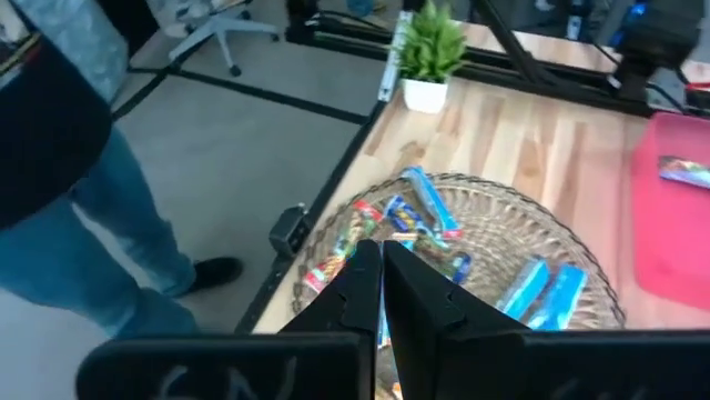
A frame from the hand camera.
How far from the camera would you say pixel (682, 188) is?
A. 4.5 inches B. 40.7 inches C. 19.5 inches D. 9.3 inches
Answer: C
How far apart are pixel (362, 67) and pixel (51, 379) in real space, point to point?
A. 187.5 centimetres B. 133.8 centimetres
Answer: A
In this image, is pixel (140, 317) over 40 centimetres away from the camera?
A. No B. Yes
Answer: B
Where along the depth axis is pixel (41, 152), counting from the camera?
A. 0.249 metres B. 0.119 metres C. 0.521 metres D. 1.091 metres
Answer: C
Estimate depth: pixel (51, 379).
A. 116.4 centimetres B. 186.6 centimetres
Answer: A
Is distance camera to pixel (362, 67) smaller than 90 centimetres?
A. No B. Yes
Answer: A
